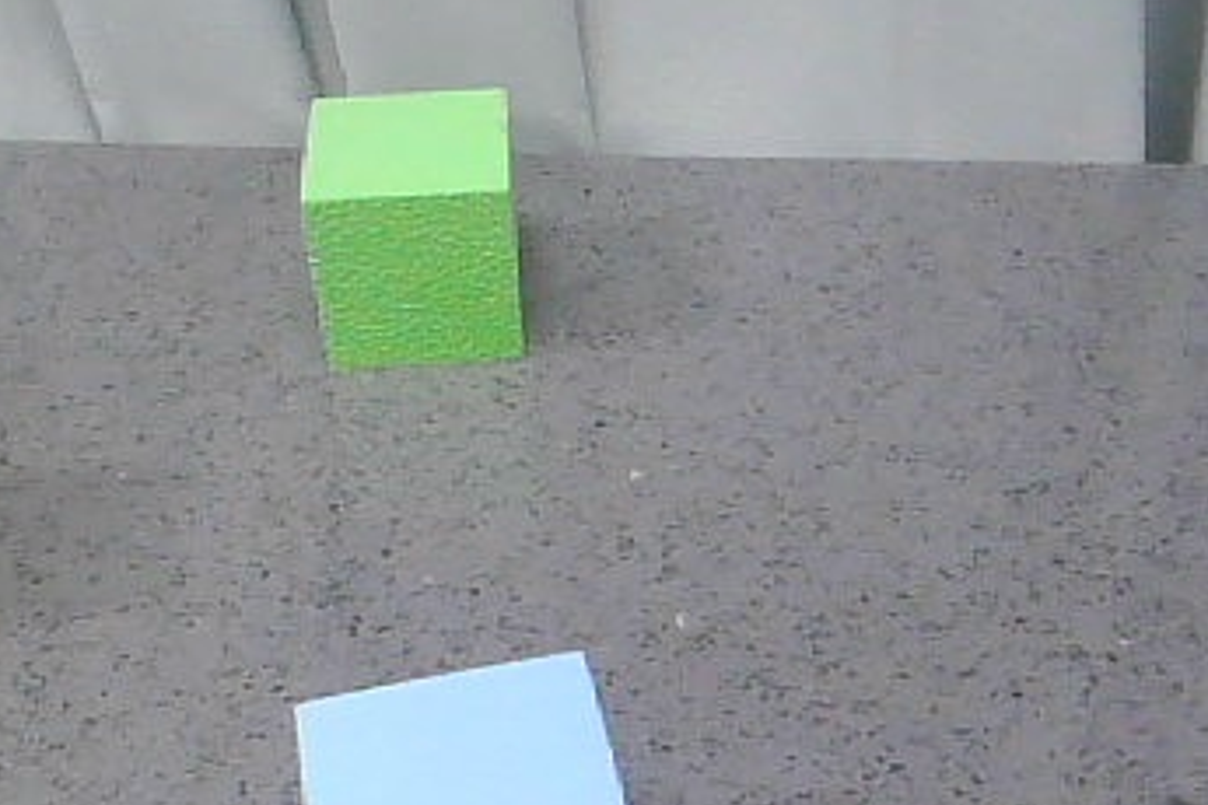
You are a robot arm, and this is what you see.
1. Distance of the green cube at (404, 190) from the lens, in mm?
Around 494 mm.
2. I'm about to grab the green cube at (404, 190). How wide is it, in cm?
Around 6 cm.
